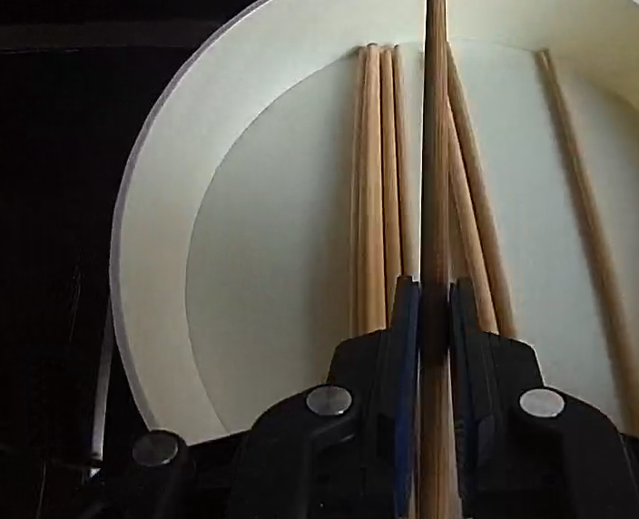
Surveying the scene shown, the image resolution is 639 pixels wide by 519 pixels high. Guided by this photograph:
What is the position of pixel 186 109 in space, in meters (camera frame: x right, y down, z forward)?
(-0.056, -0.059, 0.219)

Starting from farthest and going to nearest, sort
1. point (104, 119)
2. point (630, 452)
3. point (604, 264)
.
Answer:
point (104, 119)
point (604, 264)
point (630, 452)

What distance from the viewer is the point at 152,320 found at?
0.657 ft

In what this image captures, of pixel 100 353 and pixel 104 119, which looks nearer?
pixel 100 353

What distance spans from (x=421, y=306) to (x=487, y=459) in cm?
5.1

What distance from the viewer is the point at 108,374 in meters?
0.25

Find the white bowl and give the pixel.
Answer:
(143, 183)

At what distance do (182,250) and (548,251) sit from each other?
0.16m

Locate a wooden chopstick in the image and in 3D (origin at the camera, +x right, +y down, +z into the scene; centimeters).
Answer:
(434, 138), at (2.9, -3.0, 13.6)

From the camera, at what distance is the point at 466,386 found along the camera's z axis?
0.283 ft

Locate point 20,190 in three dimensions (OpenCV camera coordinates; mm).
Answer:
(-175, -31, 289)

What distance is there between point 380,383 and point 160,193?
0.501 feet

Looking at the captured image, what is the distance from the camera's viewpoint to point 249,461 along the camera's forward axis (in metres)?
0.07

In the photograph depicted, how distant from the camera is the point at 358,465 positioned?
7.5 centimetres

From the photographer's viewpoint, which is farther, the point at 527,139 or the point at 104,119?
the point at 104,119

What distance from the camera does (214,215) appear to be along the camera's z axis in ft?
0.82

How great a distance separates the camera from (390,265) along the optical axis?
0.23 meters

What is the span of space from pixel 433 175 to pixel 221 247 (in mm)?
133

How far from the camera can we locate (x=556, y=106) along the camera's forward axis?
259 mm
